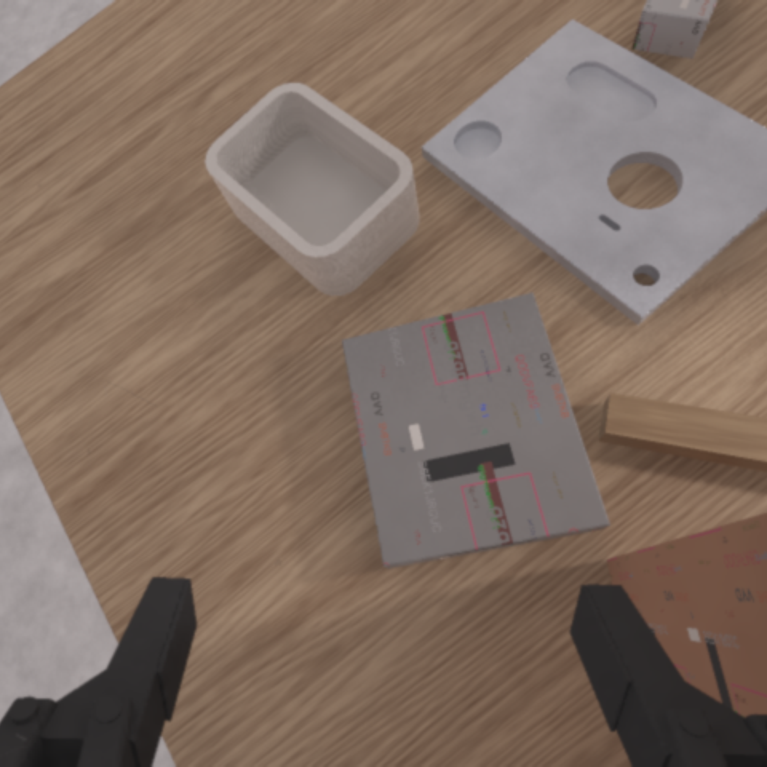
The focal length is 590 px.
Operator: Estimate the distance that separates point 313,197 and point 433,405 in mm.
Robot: around 170 mm
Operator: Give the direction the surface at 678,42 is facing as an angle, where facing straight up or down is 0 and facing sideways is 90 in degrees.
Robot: around 90 deg
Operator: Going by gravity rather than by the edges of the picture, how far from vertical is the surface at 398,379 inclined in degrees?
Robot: around 90 deg
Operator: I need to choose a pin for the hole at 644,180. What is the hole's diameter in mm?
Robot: around 39 mm
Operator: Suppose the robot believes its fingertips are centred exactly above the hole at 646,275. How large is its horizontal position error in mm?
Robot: around 207 mm
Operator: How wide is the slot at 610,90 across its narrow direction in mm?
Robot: around 26 mm
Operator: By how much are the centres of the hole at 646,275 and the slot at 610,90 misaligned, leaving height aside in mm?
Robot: around 129 mm
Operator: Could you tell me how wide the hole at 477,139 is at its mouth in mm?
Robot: around 30 mm
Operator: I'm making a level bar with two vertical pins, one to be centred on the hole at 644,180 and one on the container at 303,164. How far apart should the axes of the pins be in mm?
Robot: around 193 mm
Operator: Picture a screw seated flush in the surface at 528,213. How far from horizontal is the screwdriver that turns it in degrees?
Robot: around 90 deg
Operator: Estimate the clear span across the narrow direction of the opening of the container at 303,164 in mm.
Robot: around 69 mm
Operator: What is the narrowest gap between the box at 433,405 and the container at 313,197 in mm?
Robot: around 40 mm
